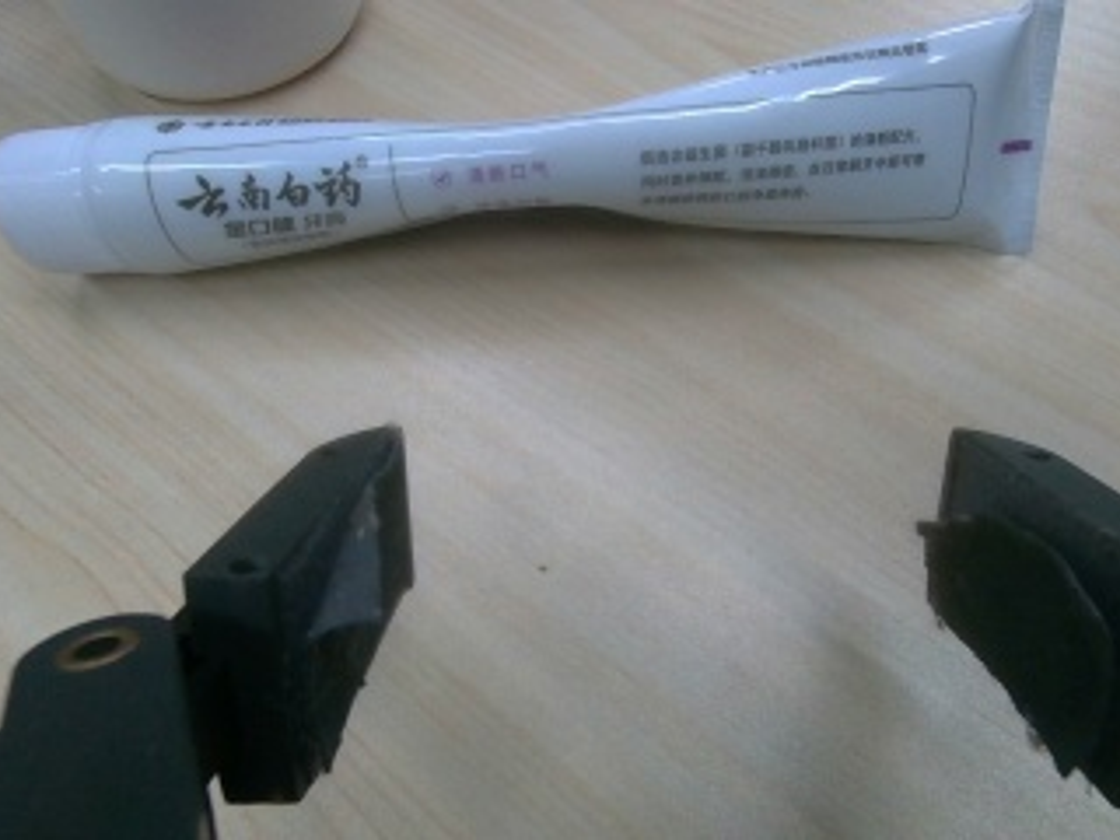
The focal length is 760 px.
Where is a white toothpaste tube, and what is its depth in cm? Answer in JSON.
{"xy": [873, 138], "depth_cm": 13.6}
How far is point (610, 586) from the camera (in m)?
0.126
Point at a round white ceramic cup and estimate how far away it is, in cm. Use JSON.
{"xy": [183, 47], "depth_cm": 16.8}
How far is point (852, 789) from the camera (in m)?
0.111
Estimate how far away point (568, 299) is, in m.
0.154
